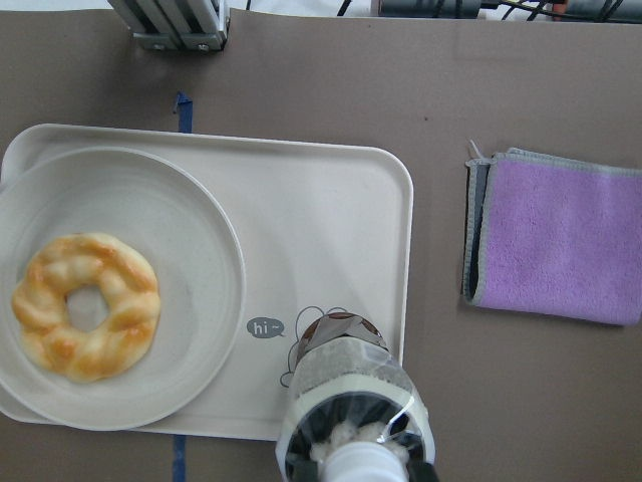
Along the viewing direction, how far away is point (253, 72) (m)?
It's 0.358 m away.

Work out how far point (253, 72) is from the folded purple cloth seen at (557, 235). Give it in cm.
approx 26.2 cm

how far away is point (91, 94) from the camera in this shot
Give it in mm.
357 mm, roughly.

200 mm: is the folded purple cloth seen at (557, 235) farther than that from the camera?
Yes.

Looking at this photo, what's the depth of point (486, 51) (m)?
I'd say 0.361 m.

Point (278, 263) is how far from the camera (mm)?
Roughly 355 mm from the viewpoint.

